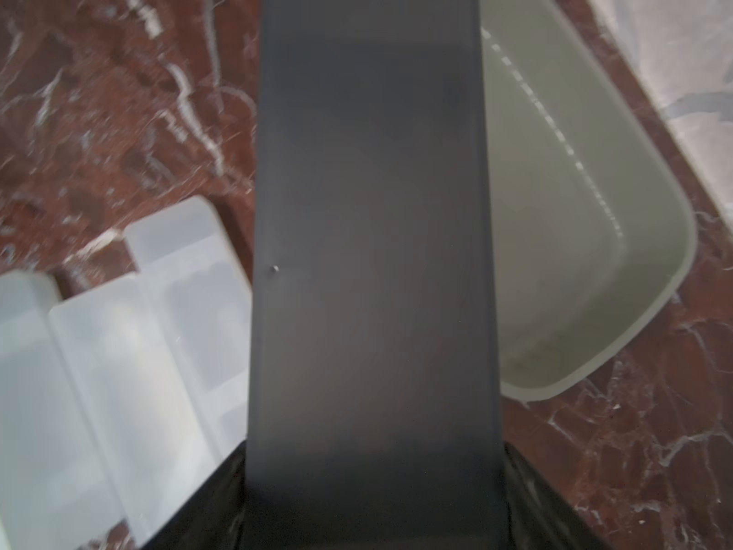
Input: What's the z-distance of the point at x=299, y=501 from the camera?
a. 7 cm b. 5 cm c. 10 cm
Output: a
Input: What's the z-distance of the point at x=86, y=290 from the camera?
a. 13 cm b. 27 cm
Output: b
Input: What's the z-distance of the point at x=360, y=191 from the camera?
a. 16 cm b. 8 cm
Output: b
